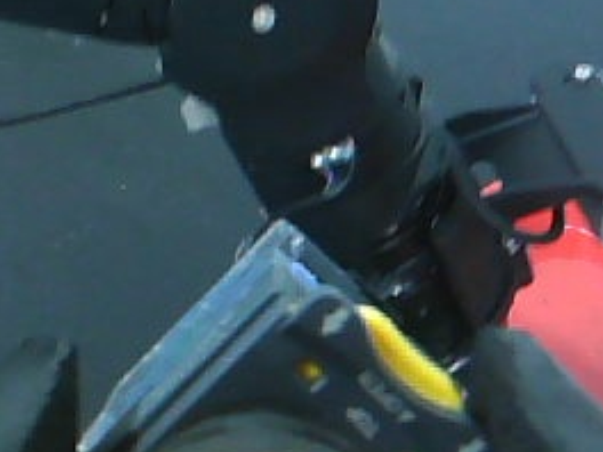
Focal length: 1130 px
I want to know how far the point at (58,272) is from the camera. Answer in a sentence. -> In camera coordinates, the point at (58,272) has a depth of 23.2 in.
Tell me if the point at (256,172) is beyond 16 in from the camera. True or false? -> false
The point at (469,183) vs the point at (234,128): is the first one farther from the camera? True or false? -> true
The point at (60,336) and the point at (425,60): distance? Answer in a sentence. -> The point at (60,336) and the point at (425,60) are 11.2 in apart.
